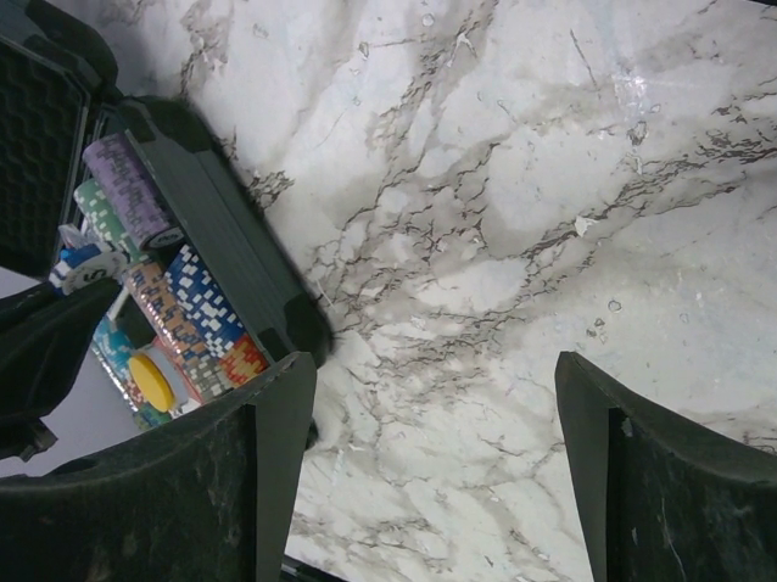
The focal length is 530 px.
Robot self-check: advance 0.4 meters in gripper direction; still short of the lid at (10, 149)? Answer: No
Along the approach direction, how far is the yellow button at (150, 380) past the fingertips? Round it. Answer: 13 centimeters
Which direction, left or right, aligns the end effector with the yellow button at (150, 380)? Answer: Left
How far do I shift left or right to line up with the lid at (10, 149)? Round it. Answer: Left by 34 centimeters
